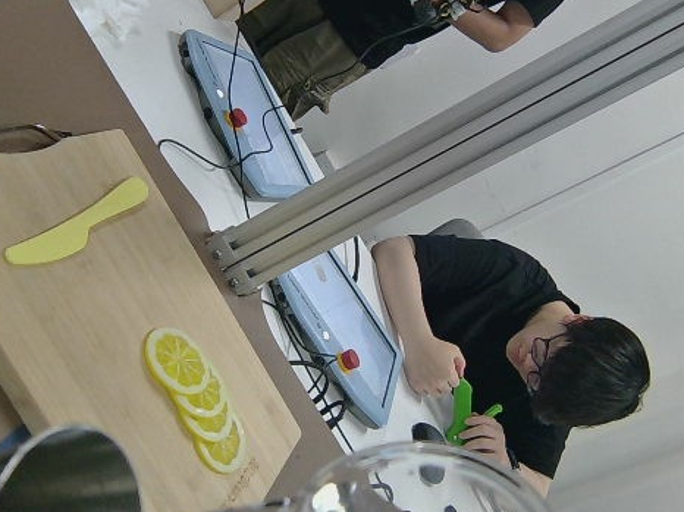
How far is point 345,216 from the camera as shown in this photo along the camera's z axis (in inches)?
24.59

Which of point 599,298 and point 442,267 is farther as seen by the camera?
point 599,298

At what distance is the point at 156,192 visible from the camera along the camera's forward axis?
0.611m

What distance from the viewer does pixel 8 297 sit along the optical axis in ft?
1.396

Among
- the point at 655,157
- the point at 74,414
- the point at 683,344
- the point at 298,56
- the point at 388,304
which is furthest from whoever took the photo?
the point at 683,344

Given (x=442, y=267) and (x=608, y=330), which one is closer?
(x=608, y=330)

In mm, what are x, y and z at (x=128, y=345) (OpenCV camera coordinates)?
(-154, 64, 498)

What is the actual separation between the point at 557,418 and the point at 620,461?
1.411m

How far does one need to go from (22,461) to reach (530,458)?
1.378 metres

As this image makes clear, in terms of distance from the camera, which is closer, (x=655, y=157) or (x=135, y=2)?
(x=135, y=2)

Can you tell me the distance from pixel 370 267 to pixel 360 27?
57.9 centimetres

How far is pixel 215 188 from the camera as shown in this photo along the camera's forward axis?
0.957m

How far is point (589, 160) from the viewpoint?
2408mm

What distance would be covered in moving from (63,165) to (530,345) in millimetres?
1034

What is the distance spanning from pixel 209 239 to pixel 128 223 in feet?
0.385

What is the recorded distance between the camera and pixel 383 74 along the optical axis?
2.483 m

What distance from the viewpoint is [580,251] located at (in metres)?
2.524

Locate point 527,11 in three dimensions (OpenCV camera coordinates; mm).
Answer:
(441, -583, 1578)

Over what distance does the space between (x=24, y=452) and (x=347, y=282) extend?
1016 millimetres

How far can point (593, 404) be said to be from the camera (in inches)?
48.44

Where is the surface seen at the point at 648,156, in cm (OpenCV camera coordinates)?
(107.6, -35.1, 235.2)

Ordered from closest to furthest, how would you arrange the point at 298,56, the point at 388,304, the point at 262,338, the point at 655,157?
the point at 262,338 → the point at 388,304 → the point at 298,56 → the point at 655,157

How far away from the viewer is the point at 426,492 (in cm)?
14.0
